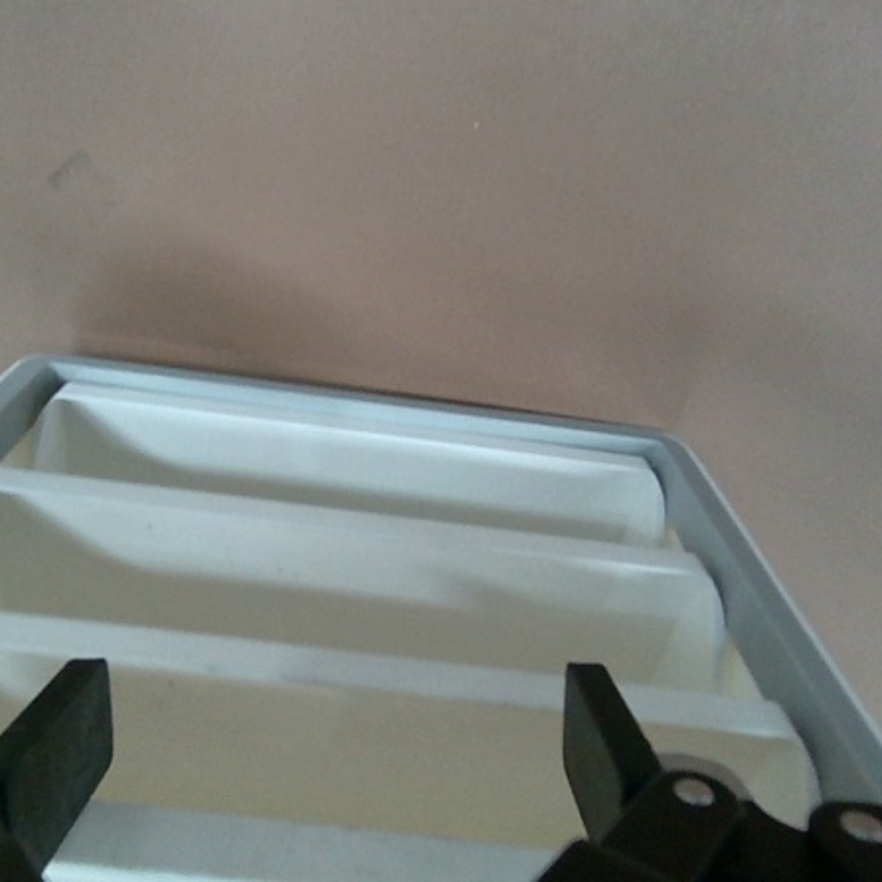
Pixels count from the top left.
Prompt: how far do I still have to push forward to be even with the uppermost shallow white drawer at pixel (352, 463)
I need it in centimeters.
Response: Estimated 16.1 centimeters.

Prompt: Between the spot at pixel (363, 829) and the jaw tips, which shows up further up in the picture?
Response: In the picture, the jaw tips appear further up.

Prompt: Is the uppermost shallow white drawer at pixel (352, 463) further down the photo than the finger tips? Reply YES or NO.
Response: NO.

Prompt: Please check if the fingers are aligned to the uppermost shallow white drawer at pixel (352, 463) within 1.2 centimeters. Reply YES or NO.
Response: NO

